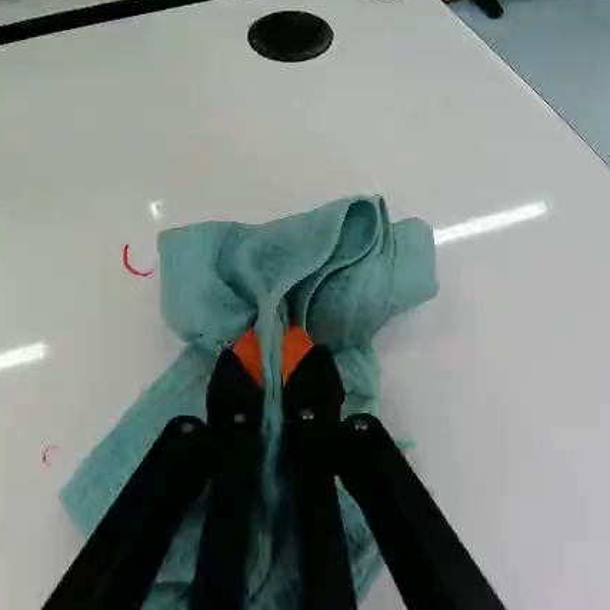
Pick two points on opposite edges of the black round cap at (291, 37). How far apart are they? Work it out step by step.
Real size: about 9.0 cm
Endpoints: (247, 37), (333, 37)
Size in the image = 333 - 247 = 86 px
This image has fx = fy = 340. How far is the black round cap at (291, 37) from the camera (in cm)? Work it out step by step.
Distance from the camera = focal length * real size / size in the image = 340 * 9.0 / 86 = 35.6 cm
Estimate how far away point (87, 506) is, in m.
0.170
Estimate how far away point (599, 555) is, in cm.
16.7
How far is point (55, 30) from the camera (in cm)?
37.2
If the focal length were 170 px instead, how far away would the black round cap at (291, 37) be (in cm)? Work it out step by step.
Distance from the camera = focal length * real size / size in the image = 170 * 9.0 / 86 = 17.8 cm
